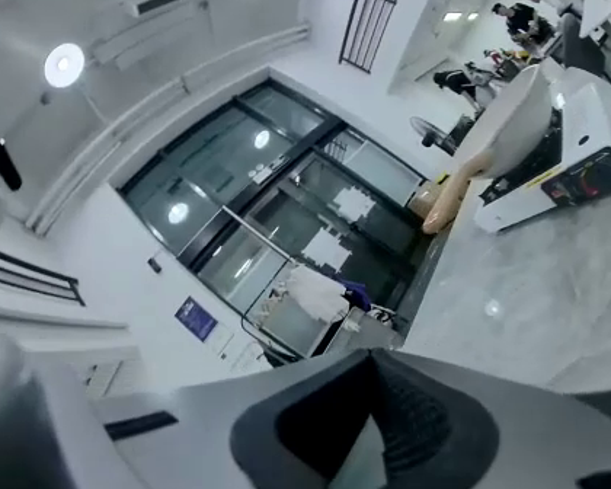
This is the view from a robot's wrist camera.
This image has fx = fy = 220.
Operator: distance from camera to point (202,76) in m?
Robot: ~3.35 metres
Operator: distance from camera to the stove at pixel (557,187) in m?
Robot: ~0.20 metres
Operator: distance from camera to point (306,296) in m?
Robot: ~2.54 metres
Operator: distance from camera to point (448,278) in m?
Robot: ~0.51 metres
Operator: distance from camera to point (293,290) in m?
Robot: ~2.60 metres
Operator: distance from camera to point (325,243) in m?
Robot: ~3.06 metres
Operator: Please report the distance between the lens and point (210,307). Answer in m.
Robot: ~2.47 metres
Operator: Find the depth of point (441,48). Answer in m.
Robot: ~3.75 metres
